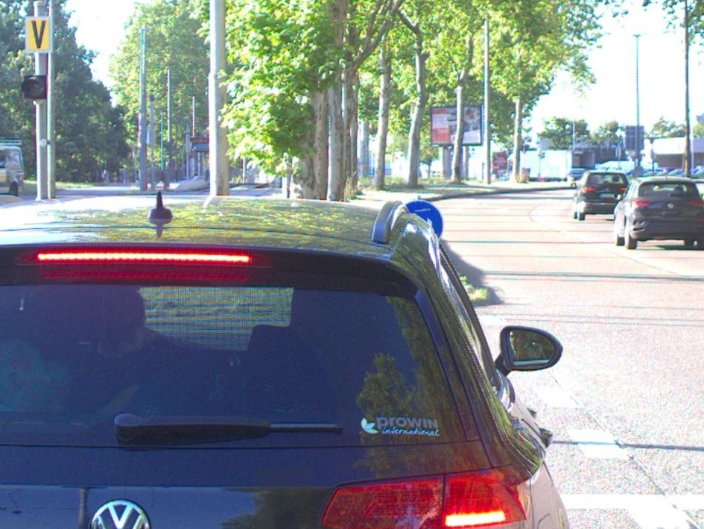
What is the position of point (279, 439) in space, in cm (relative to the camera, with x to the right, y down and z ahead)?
(-13, 32, 478)

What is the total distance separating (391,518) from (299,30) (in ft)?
121

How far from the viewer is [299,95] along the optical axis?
40.7 meters

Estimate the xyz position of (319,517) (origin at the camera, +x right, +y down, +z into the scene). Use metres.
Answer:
(-0.06, 0.47, 4.83)

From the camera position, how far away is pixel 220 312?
504 cm

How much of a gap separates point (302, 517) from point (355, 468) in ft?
0.51

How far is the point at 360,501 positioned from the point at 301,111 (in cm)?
3599

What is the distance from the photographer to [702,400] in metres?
17.4

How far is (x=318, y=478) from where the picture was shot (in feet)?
15.7

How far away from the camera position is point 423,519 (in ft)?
16.3

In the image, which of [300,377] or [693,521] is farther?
[693,521]

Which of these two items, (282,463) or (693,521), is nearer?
(282,463)

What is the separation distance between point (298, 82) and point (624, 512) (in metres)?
29.5

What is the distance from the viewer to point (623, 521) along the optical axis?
36.9 ft

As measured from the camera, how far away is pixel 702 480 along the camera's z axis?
1275 cm

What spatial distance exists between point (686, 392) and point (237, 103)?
25.4 m

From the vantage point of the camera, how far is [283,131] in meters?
40.6

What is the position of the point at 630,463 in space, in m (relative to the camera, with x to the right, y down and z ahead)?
(1.47, 1.04, 13.44)

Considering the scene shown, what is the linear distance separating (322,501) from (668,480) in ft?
27.0

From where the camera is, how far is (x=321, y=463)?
4778 millimetres
